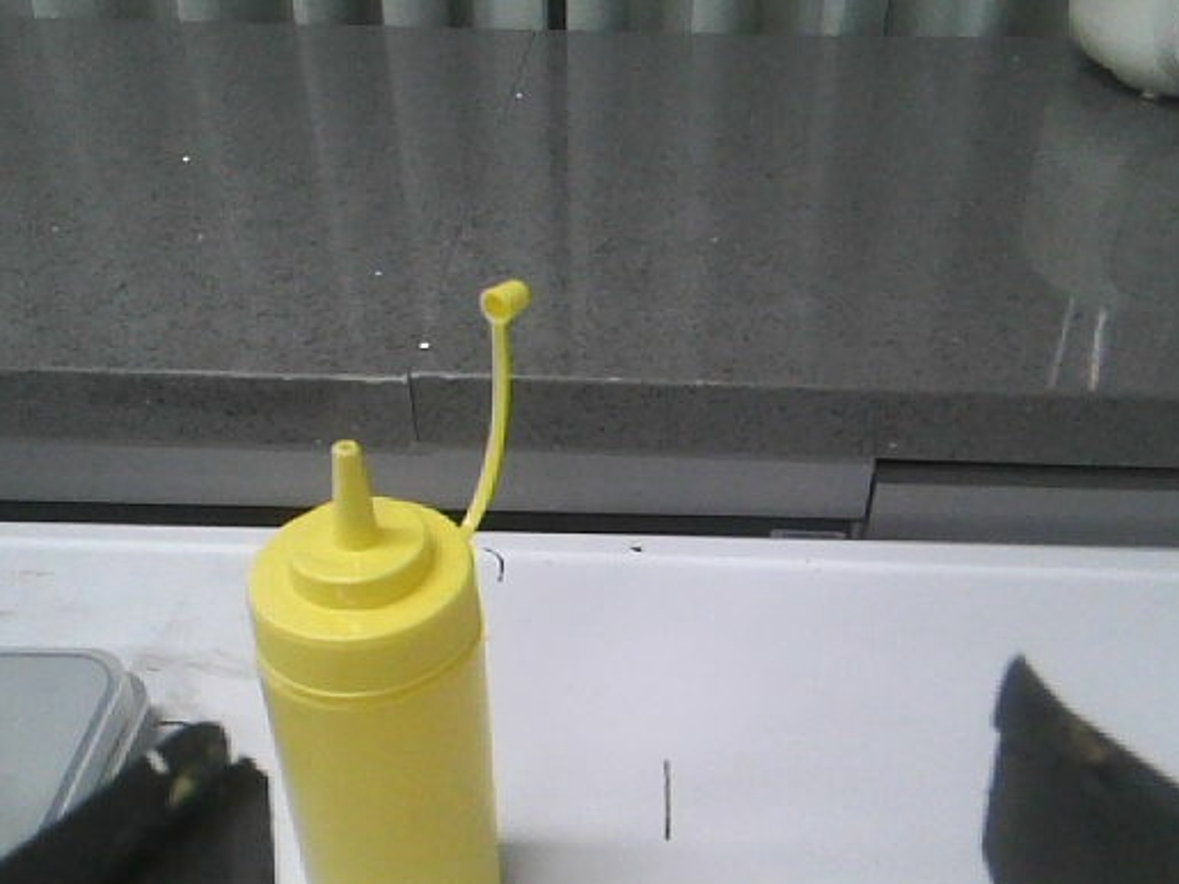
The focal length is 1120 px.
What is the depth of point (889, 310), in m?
0.575
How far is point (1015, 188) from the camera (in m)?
0.708
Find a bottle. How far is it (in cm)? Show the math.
Location: (362, 592)
Opposite edges: (254, 632), (481, 642)
Span in pixels = √((481 − 254)² + (642 − 632)²) = 227 px
Real span ≈ 5.9 cm
Distance = focal length × real span / span in pixels = 1120 × 5.9 / 227 = 29.1 cm
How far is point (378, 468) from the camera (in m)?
0.559
